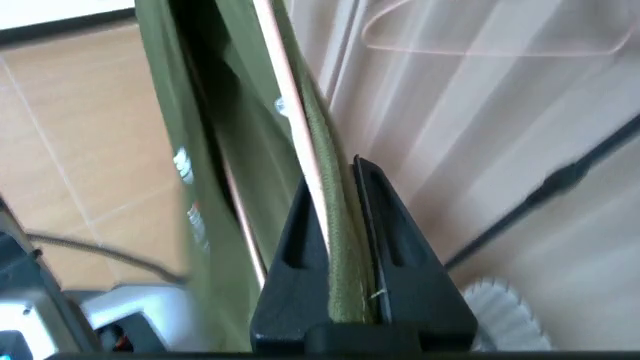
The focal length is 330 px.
which one closer to camera, pixel (576, 271) or pixel (74, 256)?
pixel (576, 271)
Is pixel (24, 30) in front of pixel (325, 71), as seen from the camera?
Nope
How far from pixel (53, 107) is pixel (576, 271), in m? Digits only.
1.92
pixel (161, 187) or pixel (27, 43) nearer to camera
pixel (161, 187)
If I'm looking through this camera, how far away is pixel (53, 107), in m? Digits only.
1.38
